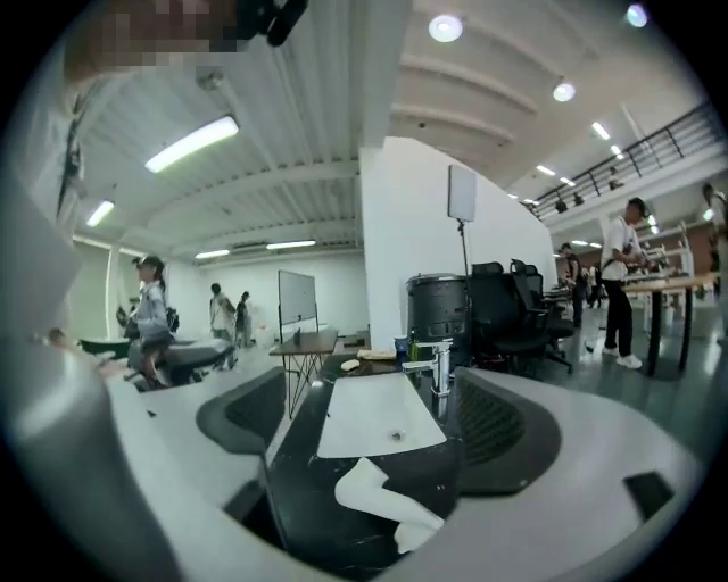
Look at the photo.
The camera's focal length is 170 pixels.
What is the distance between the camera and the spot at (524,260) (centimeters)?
226.2
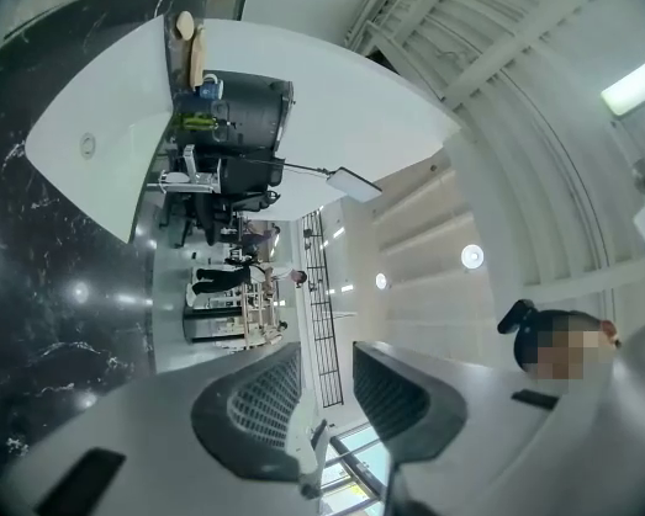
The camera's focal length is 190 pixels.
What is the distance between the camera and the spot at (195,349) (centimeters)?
233.9
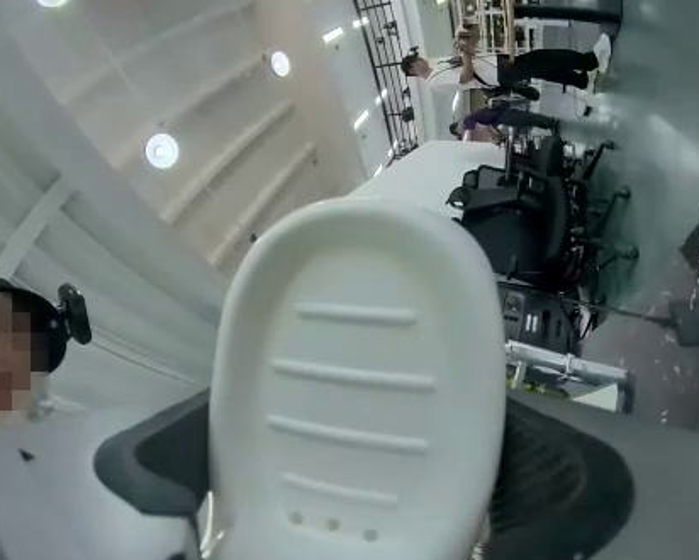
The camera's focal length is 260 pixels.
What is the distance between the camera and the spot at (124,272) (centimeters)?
135.5
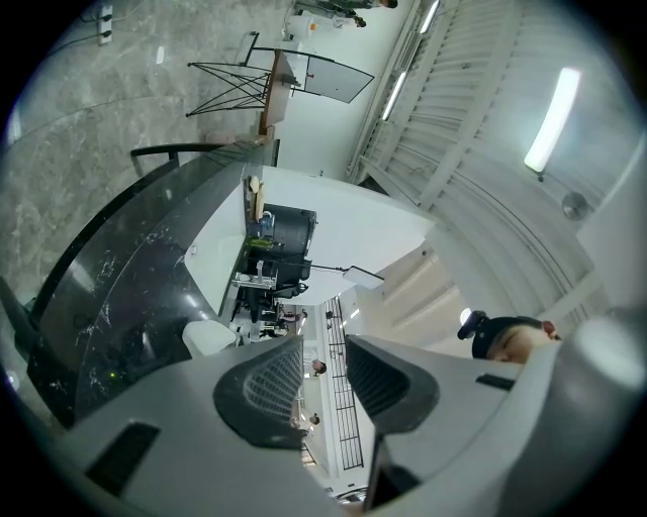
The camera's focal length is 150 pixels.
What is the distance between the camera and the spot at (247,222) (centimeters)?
71.4
